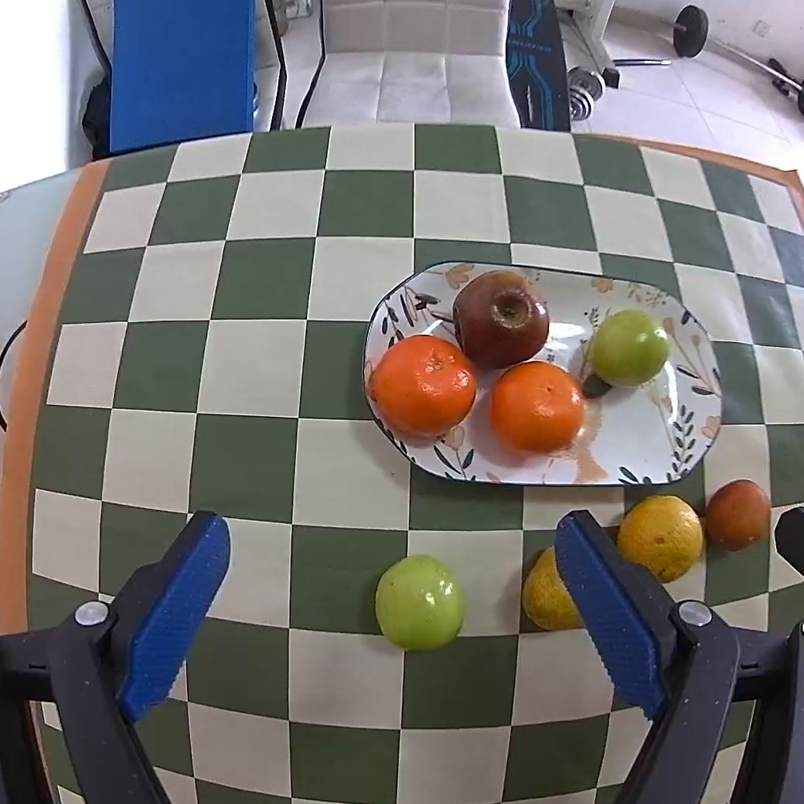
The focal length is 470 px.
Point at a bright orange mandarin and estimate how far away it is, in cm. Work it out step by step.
Location: (421, 384)
Endpoints: (380, 413), (466, 358)
Apparent size = sqrt((466 - 380)^2 + (413 - 358)^2) = 102 px
Physical size ≈ 6.2 cm
Depth = focal length * physical size / apparent size = 470 * 6.2 / 102 = 28.6 cm
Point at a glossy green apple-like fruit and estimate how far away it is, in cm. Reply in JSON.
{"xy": [421, 608], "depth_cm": 24.7}
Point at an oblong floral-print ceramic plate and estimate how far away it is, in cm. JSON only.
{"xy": [648, 433], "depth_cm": 31.2}
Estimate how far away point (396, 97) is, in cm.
80.4
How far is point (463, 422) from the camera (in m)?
0.318
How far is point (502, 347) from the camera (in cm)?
28.7
